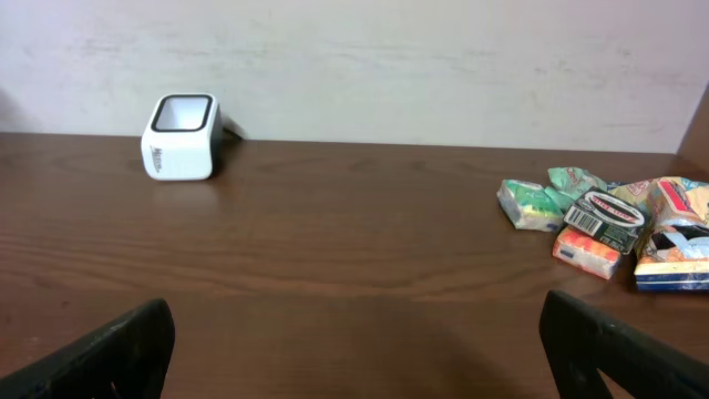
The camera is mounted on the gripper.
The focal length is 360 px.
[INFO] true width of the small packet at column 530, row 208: 2.5 in
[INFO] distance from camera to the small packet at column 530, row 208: 16.0 in
